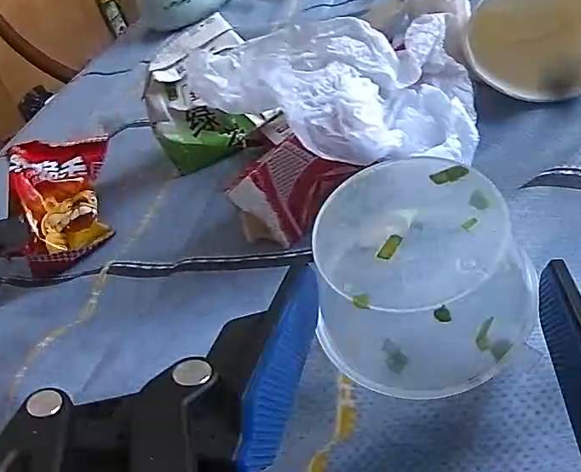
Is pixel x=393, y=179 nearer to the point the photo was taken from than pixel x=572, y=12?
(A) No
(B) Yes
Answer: B
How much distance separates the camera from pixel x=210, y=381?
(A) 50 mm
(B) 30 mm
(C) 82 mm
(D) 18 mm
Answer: C
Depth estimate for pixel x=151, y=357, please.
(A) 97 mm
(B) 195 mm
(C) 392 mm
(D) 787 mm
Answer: B
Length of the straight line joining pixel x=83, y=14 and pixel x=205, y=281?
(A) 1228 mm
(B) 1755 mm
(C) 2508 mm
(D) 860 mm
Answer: C
